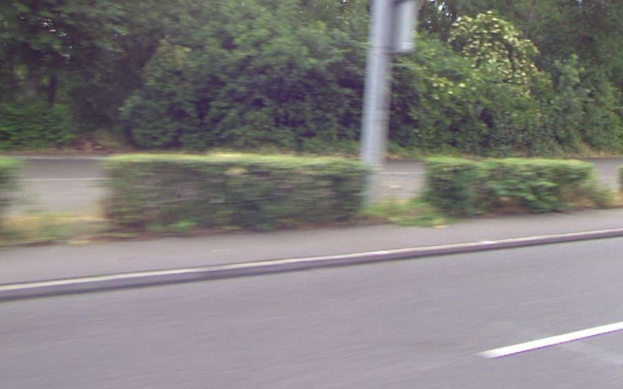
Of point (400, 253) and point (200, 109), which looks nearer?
point (400, 253)

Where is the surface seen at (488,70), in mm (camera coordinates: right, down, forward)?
(7694, -5252, 29883)

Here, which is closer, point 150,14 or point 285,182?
point 285,182

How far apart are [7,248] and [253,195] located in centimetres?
322

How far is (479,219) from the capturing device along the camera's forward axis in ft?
36.4

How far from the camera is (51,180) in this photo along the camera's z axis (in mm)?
12634

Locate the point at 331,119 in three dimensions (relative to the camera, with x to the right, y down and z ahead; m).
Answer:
(0.72, -2.75, 25.64)

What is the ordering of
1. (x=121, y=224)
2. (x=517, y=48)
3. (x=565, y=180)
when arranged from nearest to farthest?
(x=121, y=224), (x=565, y=180), (x=517, y=48)

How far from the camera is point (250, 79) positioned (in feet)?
76.7

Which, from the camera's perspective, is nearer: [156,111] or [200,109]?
[156,111]

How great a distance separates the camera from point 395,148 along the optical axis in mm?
27739

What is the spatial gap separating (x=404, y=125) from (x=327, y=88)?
14.7 ft

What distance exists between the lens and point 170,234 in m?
8.31

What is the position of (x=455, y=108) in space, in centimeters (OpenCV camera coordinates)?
(610, -358, 2926)

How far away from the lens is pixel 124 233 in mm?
8066

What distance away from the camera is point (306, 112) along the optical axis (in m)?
24.8

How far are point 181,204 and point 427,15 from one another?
1742 inches

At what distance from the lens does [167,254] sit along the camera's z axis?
750 centimetres

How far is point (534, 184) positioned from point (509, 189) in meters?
0.84

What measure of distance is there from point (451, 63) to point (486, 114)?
3.58 metres

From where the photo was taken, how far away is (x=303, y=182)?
31.4 feet

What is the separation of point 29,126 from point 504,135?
20.6 metres

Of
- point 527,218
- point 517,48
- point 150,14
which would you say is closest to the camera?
point 527,218
